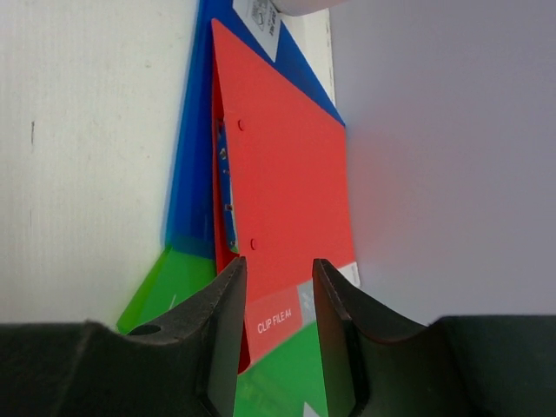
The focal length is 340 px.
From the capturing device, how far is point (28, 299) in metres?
0.131

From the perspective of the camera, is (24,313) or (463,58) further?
(463,58)

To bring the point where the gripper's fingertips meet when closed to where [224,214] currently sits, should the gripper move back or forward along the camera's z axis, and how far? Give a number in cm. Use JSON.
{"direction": "forward", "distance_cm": 8.1}

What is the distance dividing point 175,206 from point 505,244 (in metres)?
0.409

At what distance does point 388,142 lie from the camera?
0.491 metres

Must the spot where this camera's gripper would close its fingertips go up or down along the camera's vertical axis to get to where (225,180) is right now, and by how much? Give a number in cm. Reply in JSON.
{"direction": "up", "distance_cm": 4.4}

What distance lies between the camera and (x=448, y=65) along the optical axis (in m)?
0.460

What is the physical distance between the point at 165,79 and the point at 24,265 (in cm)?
12.9

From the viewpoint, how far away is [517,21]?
1.402 ft

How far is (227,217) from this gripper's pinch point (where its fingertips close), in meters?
0.089

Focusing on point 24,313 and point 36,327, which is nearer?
point 36,327

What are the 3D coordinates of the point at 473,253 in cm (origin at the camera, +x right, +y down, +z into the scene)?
(24.6, 5.5, 43.8)

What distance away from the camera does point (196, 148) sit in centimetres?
22.2

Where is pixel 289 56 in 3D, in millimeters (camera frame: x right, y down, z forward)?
(8, -161, 353)

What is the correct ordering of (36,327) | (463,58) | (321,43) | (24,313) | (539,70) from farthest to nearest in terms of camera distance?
1. (321,43)
2. (463,58)
3. (539,70)
4. (24,313)
5. (36,327)

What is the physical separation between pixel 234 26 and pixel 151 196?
160mm

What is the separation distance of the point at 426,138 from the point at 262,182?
303 millimetres

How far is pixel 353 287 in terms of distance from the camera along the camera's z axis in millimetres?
102

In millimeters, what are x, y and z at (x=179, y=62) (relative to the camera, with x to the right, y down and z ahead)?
(-66, -96, 219)

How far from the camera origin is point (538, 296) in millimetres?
405

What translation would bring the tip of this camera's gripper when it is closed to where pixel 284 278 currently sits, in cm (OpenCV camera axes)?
(0.4, 3.2, 13.4)

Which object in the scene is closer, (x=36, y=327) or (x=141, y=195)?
(x=36, y=327)

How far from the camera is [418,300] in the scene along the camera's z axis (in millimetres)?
464

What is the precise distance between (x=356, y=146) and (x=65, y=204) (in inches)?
16.87

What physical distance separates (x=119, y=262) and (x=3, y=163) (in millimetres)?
65

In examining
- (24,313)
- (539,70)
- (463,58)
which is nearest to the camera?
(24,313)

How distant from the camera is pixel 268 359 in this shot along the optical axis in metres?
0.280
